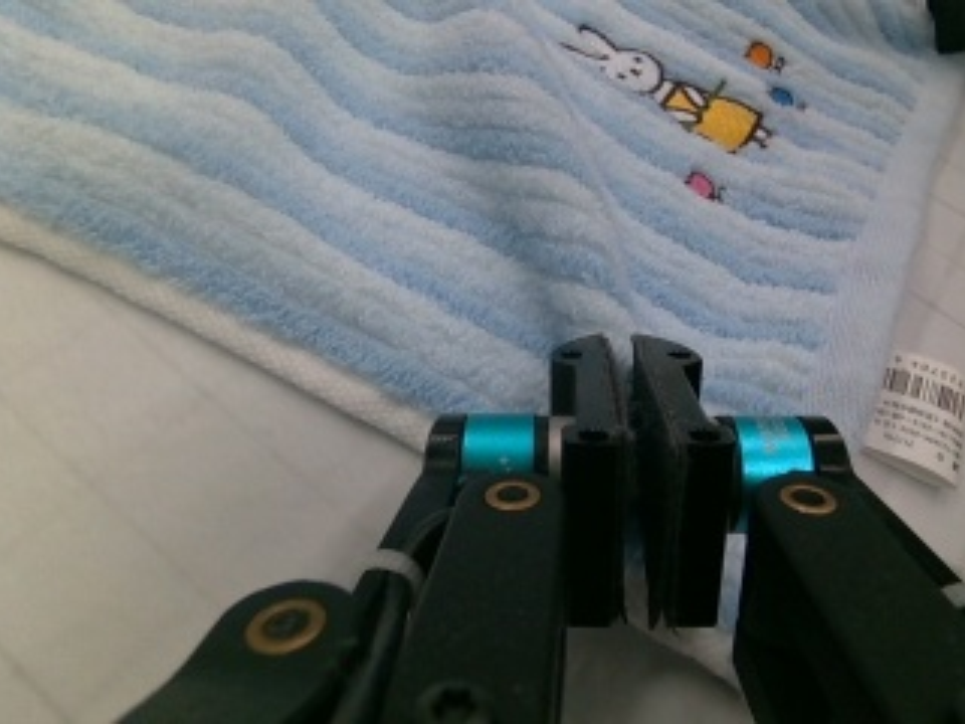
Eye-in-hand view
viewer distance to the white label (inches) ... 5.4
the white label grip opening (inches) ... 0.7
